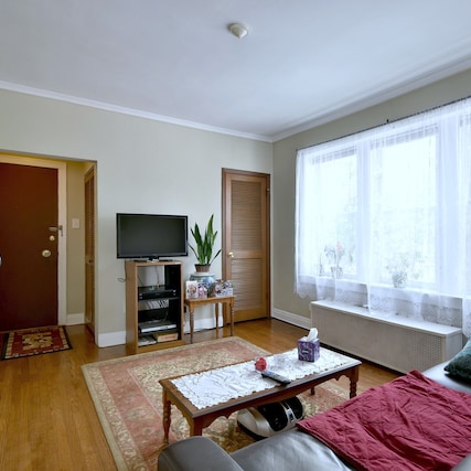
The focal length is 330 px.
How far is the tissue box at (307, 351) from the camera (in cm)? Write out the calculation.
Edges: (304, 338), (304, 361)
Physical span ≈ 15.5 cm
Span in the image = 361 − 338 = 23 px
Depth = focal length × physical span / span in the image = 330 × 15.5 / 23 = 222.4 cm
